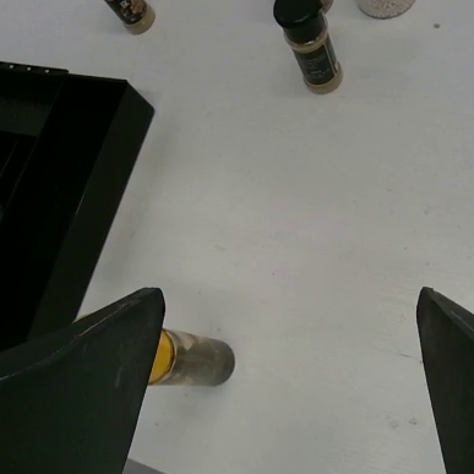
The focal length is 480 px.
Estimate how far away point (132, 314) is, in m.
0.127
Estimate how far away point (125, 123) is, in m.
0.495
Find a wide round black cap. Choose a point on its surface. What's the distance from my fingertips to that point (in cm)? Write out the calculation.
Where the fingertips would meet: pixel (288, 302), depth ≈ 14.9 cm
Wide round black cap: pixel (299, 5), depth ≈ 39.5 cm
Forward = object depth − fingertip depth = 39.5 − 14.9 = 24.6 cm
Right of the fingertips ≈ -0.2 cm
Down from the fingertips ≈ -21.8 cm
Straight-line distance = √(forward² + right² + down²) = √(24.6² + (-0.2)² + (-21.8)²) = 32.9 cm
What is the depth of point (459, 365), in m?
0.111
